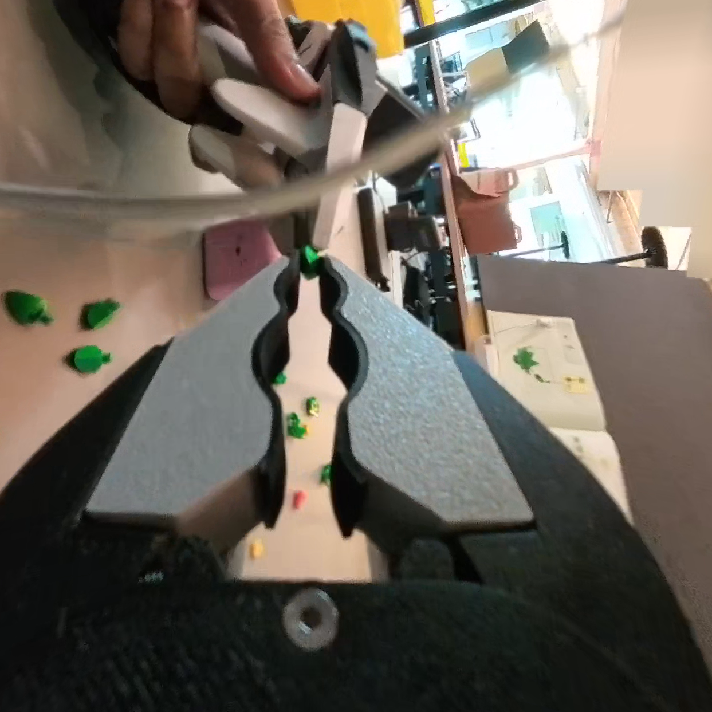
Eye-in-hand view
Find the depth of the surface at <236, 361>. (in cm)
Approx. 8.9 cm.
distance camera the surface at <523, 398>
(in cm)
Approx. 51.1 cm.
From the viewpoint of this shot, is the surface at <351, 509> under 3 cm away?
No.
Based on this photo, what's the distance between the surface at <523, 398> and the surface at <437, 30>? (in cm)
Approx. 152.1 cm.
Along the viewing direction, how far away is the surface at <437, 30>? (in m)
Approx. 1.484 m.
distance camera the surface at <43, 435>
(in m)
Approx. 0.158 m.
